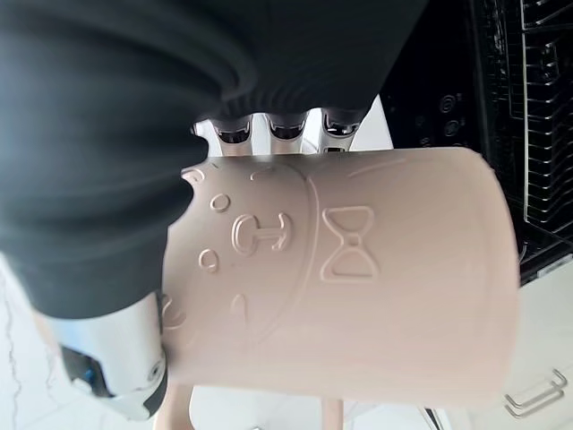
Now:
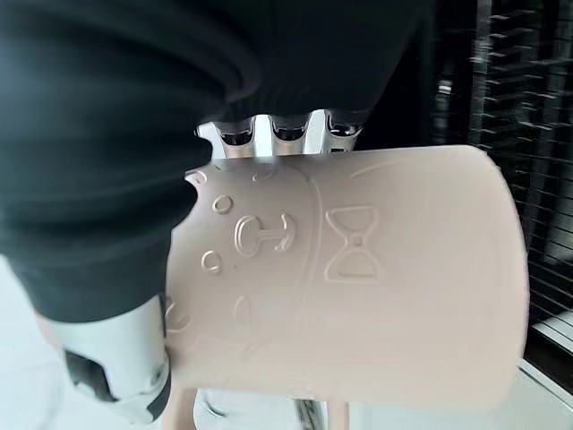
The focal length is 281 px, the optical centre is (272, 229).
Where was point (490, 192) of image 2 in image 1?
[467, 298]
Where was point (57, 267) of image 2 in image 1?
on the gripper
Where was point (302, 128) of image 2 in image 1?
on the gripper
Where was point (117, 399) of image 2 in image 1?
on the gripper
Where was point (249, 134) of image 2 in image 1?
on the gripper
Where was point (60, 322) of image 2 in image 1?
on the gripper
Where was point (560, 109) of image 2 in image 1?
out of view
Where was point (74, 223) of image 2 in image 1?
on the gripper
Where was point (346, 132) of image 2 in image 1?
on the gripper
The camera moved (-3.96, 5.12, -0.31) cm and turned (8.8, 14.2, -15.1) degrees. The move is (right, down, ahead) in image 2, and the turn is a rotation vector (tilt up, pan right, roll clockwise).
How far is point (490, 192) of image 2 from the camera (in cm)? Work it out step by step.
In image 1: (467, 298)
Lens distortion: small
Corrected for the turn = (467, 298) rotated by (-8.8, -14.2, 15.1) degrees = (359, 372)
Disparity in y = 372 - 192 = 180 px
Pixels from centre = 372 - 229 = 143 px
Depth = (focal length · move down - pixels from centre · move ahead) / disparity = (281 · 5.12 - 143 · (-0.31)) / 180 = (1438.72 - (-44.33)) / 180 = 1483.05 / 180 = 8.2 cm
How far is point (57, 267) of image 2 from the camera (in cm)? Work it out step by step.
In image 1: it moves with the camera, so can't triangulate
Estimated depth ≈ 5.4 cm
